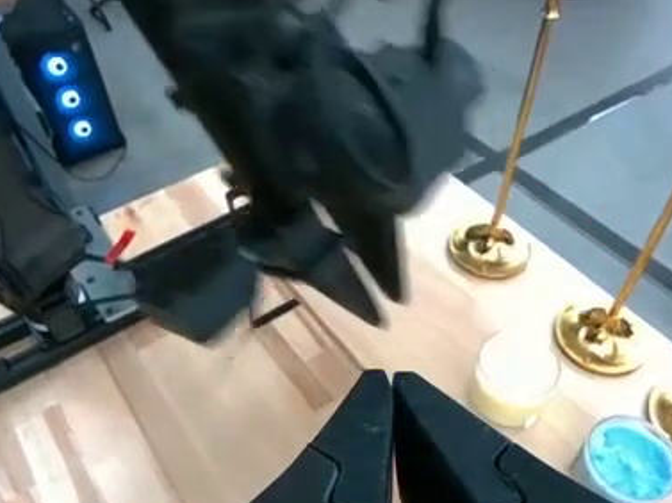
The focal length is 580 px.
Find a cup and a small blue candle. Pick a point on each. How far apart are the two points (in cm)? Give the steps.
Cup: at (517, 362), depth ≈ 37.3 cm
Small blue candle: at (631, 464), depth ≈ 33.2 cm
Offset in the image plane ≈ 7.6 cm
Depth offset = 37.3 - 33.2 = 4.1 cm
Straight-line distance = sqrt(offset in the image plane^2 + depth offset^2) = sqrt(7.6^2 + 4.1^2) = 8.6 cm
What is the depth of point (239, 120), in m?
0.218
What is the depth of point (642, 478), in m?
0.326
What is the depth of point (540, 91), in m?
2.470
